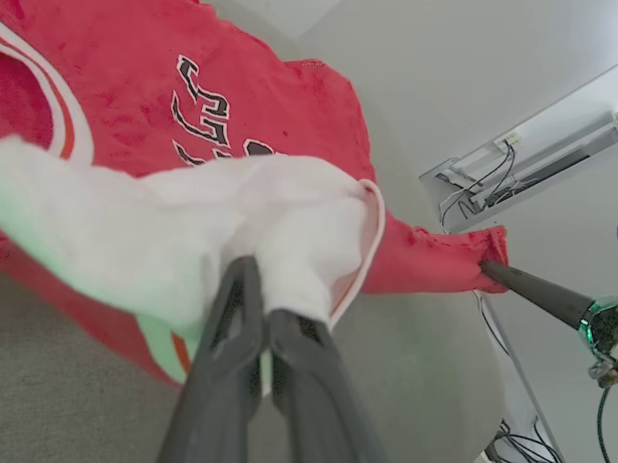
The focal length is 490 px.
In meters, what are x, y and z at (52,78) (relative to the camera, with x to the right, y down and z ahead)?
(-0.123, -0.073, 0.224)

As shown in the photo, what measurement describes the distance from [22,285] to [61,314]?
19 millimetres

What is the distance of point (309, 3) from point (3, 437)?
2.541ft

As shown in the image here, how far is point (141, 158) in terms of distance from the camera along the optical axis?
0.255 metres

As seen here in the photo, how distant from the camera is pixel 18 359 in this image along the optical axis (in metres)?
0.177

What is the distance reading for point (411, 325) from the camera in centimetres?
46.2

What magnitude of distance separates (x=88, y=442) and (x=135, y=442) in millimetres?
21

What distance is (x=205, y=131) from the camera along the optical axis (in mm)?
315

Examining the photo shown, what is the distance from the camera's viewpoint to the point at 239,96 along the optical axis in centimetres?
35.9

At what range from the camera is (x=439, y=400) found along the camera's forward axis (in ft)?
1.472

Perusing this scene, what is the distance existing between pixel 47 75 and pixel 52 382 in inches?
5.46

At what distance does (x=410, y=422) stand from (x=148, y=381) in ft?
0.801

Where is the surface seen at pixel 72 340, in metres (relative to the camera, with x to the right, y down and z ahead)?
(-0.094, 0.044, 0.195)

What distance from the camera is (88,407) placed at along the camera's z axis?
0.194 meters

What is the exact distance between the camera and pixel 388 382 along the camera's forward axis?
15.49 inches

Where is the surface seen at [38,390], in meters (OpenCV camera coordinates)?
(-0.100, 0.059, 0.180)

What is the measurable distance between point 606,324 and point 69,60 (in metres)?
0.394

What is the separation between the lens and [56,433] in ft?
0.597
